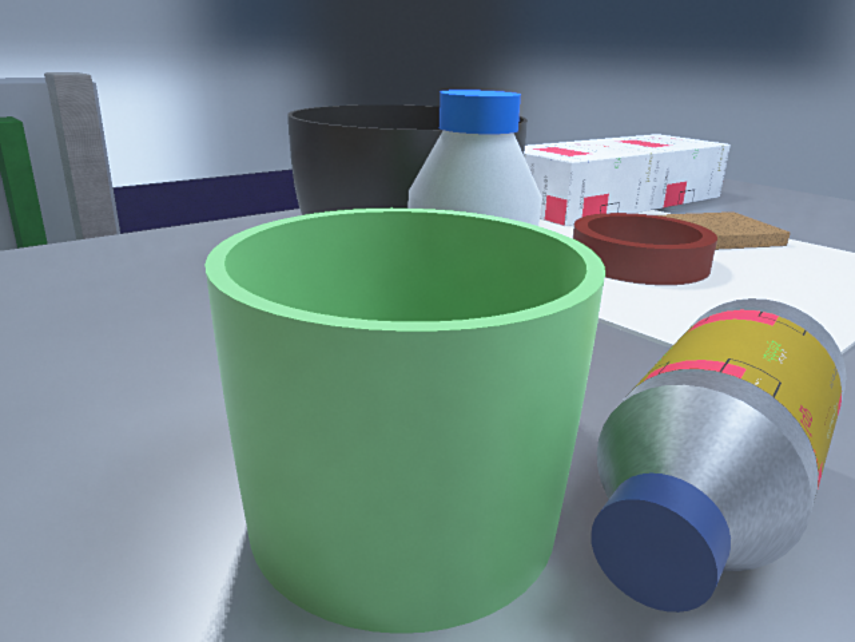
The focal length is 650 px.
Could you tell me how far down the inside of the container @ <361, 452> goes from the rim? 85 millimetres.
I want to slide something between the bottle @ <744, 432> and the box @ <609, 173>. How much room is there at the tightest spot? 295 millimetres.
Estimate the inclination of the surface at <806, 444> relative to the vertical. 35°.
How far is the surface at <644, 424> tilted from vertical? 41°.
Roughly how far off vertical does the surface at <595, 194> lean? 0°.
